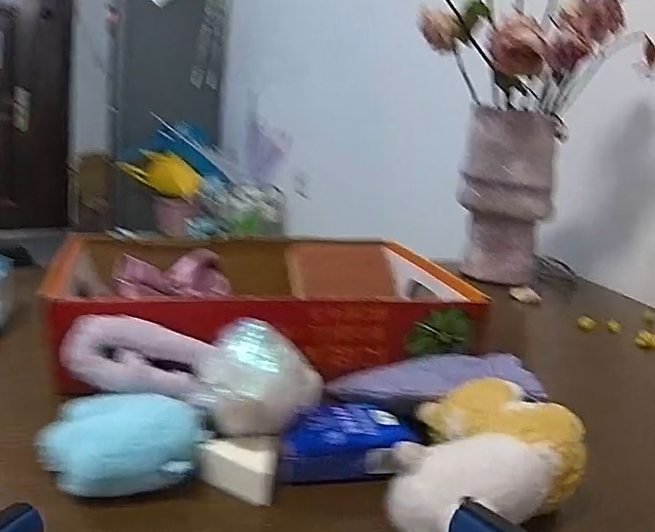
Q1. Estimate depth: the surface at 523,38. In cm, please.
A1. Depth: 64.9 cm.

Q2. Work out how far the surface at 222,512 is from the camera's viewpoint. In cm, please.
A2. The depth is 30.5 cm.

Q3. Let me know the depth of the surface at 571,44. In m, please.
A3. Maybe 0.710 m.

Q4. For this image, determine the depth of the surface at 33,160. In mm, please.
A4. Around 4473 mm.

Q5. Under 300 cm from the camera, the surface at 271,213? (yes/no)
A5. Yes

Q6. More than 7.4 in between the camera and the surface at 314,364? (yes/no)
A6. Yes

